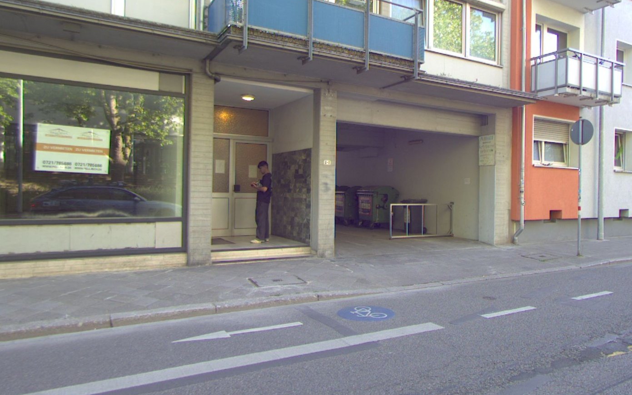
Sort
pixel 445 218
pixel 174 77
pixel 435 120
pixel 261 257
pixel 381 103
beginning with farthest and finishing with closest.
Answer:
1. pixel 445 218
2. pixel 435 120
3. pixel 381 103
4. pixel 261 257
5. pixel 174 77

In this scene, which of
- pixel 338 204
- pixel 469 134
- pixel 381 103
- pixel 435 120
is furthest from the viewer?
pixel 338 204

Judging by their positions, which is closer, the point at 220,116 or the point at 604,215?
the point at 220,116

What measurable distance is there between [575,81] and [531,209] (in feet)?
11.2

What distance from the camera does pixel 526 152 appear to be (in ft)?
39.3

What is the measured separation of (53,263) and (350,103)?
6.42 metres

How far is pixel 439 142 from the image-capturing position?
44.7ft

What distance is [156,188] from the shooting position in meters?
10.8

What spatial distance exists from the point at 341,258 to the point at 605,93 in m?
8.96

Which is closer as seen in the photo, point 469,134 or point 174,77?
point 174,77

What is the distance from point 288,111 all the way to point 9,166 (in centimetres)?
1354

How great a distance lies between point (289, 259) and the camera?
8711 millimetres

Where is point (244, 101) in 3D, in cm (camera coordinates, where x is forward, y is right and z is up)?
(1094, -172, 224)

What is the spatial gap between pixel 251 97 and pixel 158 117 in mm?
2168

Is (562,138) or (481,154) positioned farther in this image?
(562,138)

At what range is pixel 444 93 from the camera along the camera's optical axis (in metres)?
10.5

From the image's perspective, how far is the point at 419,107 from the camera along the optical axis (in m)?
11.1

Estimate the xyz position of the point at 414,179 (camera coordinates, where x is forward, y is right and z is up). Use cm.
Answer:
(1472, 327, 59)

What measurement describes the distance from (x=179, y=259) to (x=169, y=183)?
1.62 m

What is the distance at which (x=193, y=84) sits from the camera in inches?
315

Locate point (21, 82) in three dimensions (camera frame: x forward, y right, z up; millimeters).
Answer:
(7326, -4692, 1773)

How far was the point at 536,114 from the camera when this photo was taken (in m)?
12.4

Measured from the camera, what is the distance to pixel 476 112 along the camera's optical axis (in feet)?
39.7
